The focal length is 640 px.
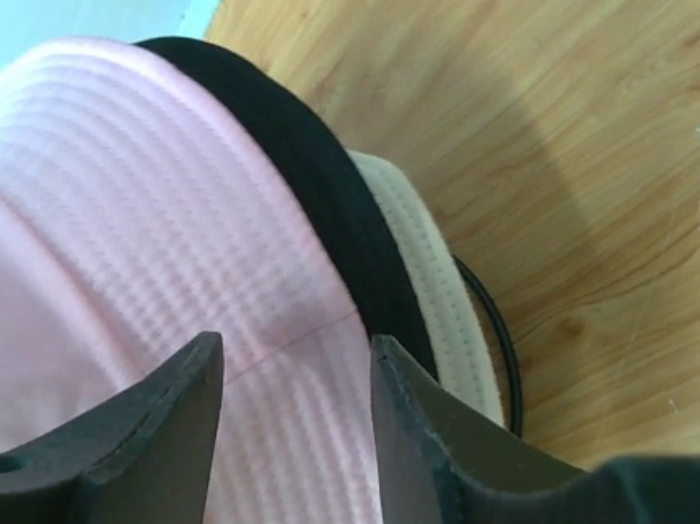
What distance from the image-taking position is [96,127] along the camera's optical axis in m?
0.181

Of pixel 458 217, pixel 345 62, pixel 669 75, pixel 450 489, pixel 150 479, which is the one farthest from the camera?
pixel 345 62

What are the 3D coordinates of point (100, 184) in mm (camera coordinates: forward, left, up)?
(172, 69, 21)

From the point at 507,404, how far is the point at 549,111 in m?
0.121

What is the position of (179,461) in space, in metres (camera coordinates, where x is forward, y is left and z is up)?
(0.104, 0.028, -0.033)

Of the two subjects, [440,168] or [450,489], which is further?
[440,168]

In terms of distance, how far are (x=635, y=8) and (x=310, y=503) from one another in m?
0.194

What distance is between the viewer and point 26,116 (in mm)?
194

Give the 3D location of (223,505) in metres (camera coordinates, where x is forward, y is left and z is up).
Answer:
(0.157, 0.032, -0.061)

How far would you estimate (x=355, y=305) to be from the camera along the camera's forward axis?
16.2 centimetres

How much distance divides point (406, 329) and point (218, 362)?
1.97 inches

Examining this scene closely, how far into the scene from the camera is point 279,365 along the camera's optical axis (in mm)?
160

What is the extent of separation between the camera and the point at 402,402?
0.332 ft

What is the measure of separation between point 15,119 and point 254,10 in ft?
0.896

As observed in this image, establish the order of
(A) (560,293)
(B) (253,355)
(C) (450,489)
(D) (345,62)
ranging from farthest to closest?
(D) (345,62) > (A) (560,293) > (B) (253,355) > (C) (450,489)

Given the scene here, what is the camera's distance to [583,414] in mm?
243

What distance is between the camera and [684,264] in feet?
0.693

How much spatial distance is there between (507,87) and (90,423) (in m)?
0.226

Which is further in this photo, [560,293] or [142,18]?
[142,18]

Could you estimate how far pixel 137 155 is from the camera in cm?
17.4

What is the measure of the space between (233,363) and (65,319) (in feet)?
0.145

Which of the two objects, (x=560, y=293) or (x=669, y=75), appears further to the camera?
(x=560, y=293)

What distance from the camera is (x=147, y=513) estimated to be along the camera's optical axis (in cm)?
8.6
